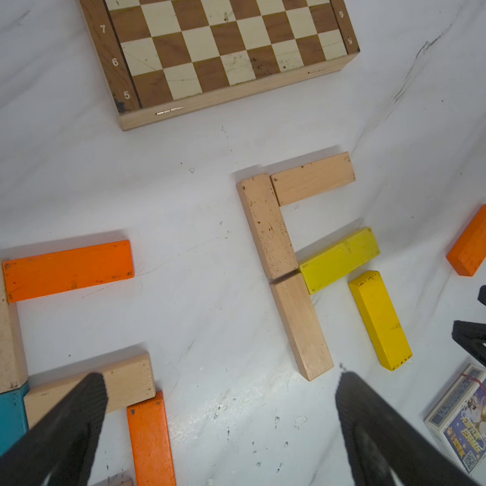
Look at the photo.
In the gripper frame, the orange top bar at (148, 427)'s up/down displacement from the approach line is 13.7 centimeters down.
The remaining forward travel before the fingers are even with the orange block at (38, 276) is 10.8 centimeters.
The TCP must translate sideways to align with the orange block at (38, 276), by 13.7 centimeters left.
